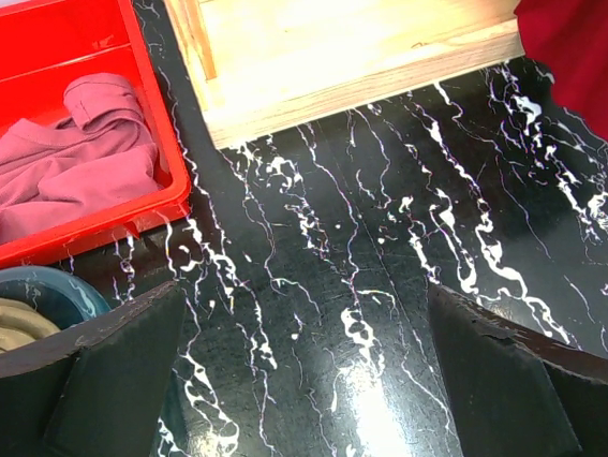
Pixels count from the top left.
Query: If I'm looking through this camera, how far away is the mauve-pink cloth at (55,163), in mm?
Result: About 449 mm
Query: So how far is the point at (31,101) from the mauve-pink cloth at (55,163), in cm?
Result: About 12.2 cm
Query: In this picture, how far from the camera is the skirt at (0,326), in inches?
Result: About 13.1 in
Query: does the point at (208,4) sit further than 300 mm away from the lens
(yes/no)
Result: Yes
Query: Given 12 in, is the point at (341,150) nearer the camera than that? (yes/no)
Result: No
